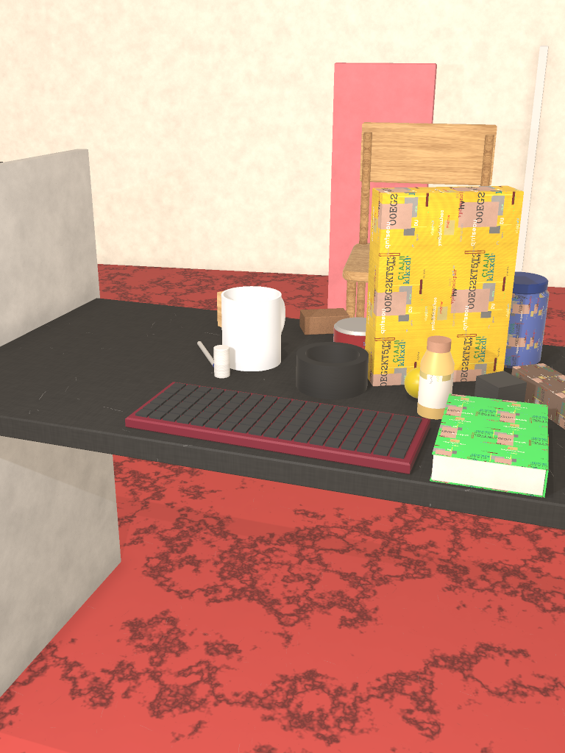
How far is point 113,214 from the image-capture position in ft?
13.91

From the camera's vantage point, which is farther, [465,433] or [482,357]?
[482,357]

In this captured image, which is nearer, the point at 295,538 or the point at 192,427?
the point at 192,427

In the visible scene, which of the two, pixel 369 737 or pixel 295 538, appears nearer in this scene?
pixel 369 737

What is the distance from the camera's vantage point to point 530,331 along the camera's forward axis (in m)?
1.18

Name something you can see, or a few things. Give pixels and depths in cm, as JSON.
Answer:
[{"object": "box", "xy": [321, 320], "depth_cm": 134.4}]

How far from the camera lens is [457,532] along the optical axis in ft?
6.25

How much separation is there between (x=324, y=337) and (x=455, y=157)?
1460mm

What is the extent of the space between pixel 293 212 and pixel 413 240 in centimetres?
306.8

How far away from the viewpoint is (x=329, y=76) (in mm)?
3802

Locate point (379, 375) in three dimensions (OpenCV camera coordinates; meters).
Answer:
(0.136, -0.002, 1.133)

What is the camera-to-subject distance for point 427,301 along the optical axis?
3.622 feet

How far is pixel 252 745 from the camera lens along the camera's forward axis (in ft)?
4.29

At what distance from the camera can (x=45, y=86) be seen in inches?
159.78

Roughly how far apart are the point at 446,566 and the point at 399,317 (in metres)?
0.86

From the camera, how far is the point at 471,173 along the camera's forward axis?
2.57 m

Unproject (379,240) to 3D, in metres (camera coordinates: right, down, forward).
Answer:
(0.129, -0.180, 1.064)

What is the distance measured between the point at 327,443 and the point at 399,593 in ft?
2.83
